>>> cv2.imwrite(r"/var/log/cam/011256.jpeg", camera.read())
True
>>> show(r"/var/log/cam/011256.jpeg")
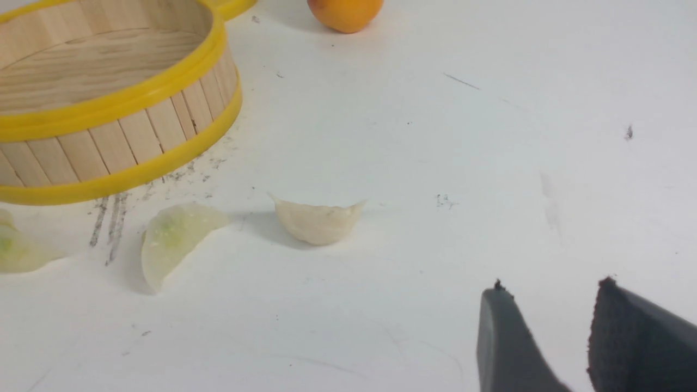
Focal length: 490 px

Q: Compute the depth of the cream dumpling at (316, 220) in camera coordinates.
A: 0.287 m
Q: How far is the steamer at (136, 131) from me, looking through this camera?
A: 0.328 m
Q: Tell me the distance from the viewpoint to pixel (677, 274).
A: 0.263 m
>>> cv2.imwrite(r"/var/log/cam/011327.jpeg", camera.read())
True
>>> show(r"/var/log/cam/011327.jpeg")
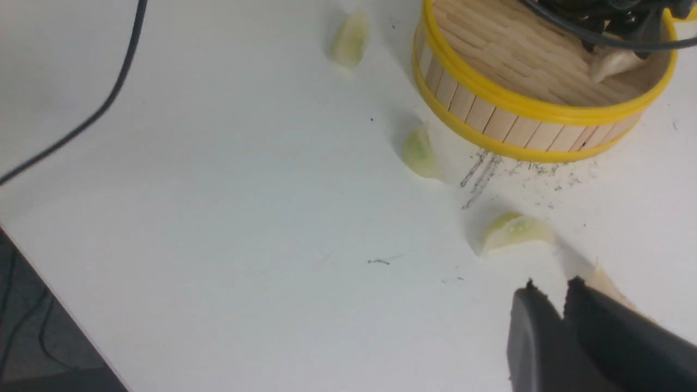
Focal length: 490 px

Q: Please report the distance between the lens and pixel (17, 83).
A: 0.441 m
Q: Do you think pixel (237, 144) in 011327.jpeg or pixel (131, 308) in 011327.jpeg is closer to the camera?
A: Pixel (131, 308) in 011327.jpeg
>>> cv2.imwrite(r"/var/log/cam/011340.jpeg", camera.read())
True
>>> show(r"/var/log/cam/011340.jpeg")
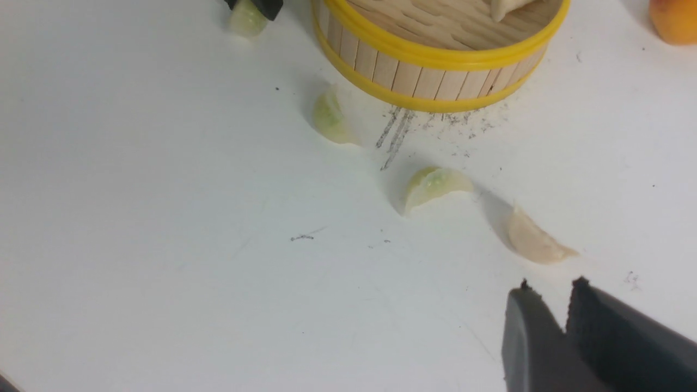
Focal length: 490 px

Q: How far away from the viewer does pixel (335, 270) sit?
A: 0.360 m
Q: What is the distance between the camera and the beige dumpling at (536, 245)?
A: 0.370 m
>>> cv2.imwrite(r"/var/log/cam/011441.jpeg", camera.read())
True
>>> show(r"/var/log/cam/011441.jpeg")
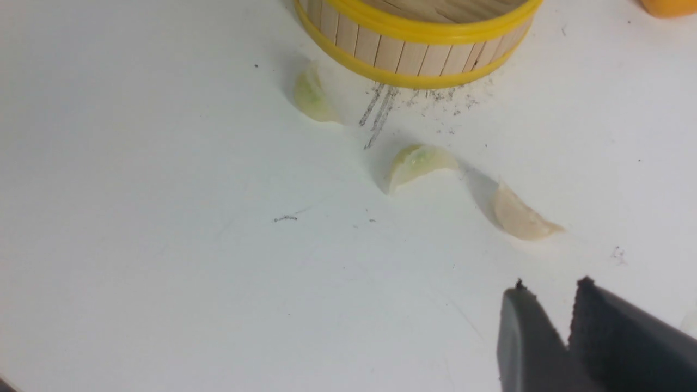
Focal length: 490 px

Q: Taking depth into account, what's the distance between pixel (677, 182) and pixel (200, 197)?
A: 0.383 m
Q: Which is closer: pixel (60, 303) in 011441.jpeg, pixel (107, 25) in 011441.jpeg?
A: Pixel (60, 303) in 011441.jpeg
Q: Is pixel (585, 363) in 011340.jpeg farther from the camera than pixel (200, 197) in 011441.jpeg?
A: No
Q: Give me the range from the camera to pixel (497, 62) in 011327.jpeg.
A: 0.433 m
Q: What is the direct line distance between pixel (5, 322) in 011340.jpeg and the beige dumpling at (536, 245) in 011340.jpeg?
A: 0.370 m
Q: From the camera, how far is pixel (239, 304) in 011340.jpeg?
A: 0.342 m
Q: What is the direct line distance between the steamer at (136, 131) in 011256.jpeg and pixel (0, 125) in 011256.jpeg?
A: 0.076 m
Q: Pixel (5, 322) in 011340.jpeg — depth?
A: 0.323 m
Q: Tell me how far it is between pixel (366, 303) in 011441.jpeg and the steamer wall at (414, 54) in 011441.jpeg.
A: 0.194 m
